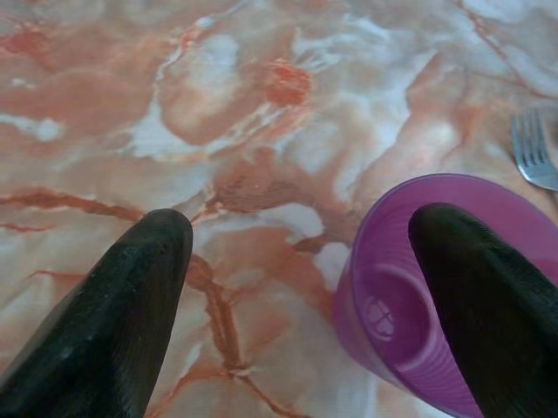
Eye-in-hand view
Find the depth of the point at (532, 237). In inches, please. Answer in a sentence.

Seen from the camera, the point at (532, 237) lies at a depth of 4.1 in.

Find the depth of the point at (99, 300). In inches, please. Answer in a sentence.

Seen from the camera, the point at (99, 300) lies at a depth of 2.4 in.

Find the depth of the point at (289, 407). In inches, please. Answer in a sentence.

Seen from the camera, the point at (289, 407) lies at a depth of 6.3 in.

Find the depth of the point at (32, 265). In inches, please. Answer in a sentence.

Seen from the camera, the point at (32, 265) lies at a depth of 7.2 in.

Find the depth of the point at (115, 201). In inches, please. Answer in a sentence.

Seen from the camera, the point at (115, 201) lies at a depth of 7.9 in.

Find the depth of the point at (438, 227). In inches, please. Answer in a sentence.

Seen from the camera, the point at (438, 227) lies at a depth of 3.5 in.

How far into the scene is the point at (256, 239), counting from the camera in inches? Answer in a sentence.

By my estimate, the point at (256, 239) is 7.7 in from the camera.

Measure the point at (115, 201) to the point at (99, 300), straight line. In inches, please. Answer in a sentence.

The actual distance between the point at (115, 201) and the point at (99, 300) is close to 6.0 in.

